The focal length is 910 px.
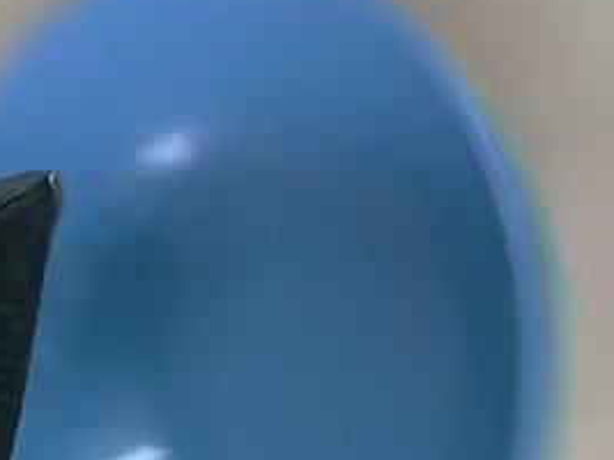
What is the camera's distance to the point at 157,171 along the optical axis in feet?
0.66

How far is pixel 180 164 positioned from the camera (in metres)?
0.20

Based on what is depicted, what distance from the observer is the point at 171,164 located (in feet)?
0.66

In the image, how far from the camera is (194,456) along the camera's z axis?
19.1 cm

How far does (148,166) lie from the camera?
201 millimetres

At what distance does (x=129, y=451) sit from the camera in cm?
19.2

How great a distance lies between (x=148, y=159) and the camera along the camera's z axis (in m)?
0.20
